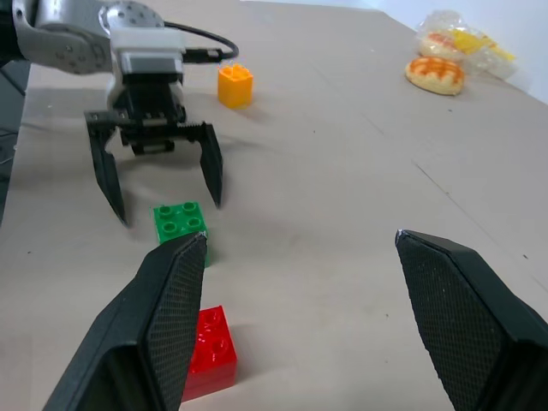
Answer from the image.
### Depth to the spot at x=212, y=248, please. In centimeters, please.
25.1 centimetres.

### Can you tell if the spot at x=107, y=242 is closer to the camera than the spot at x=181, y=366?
Nope.

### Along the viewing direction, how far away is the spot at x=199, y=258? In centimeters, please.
9.6 centimetres.

